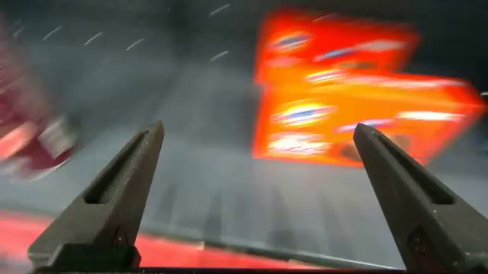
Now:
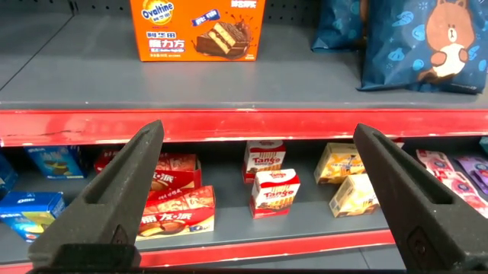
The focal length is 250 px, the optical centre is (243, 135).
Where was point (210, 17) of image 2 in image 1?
hidden
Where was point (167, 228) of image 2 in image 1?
out of view
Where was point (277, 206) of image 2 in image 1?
out of view
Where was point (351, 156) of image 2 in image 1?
out of view
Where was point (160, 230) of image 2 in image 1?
out of view
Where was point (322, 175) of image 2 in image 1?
out of view
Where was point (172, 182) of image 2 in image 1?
hidden
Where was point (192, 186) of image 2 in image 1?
hidden
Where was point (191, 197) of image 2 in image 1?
out of view
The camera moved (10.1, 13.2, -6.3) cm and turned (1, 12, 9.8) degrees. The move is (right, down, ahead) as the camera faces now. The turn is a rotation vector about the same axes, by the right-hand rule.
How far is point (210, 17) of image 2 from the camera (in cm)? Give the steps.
Same point in image 1: hidden, so can't triangulate
Estimated depth: about 31.6 cm
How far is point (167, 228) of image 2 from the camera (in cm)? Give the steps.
Same point in image 1: out of view, so can't triangulate
Estimated depth: about 53.3 cm
